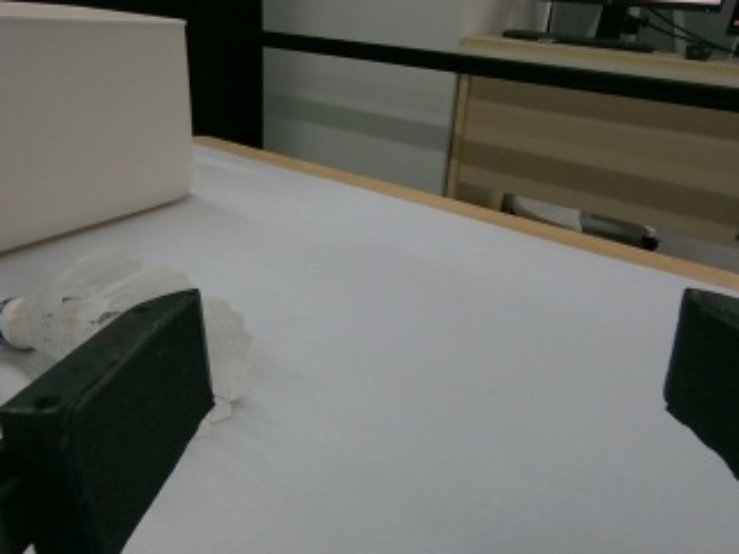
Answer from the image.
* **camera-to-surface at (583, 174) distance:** 1.38 m
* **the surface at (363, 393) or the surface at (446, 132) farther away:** The surface at (446, 132)
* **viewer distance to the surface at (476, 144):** 1.51 m
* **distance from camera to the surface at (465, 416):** 0.23 m
